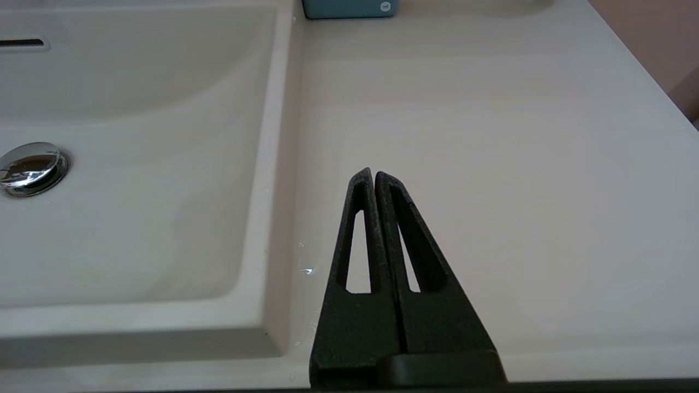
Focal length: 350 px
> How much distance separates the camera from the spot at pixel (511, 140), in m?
0.329
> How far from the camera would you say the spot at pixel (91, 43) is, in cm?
37.4
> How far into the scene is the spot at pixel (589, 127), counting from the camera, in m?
0.336
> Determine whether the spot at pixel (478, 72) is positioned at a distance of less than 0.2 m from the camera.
No.
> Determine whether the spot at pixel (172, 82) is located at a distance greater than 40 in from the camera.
No.
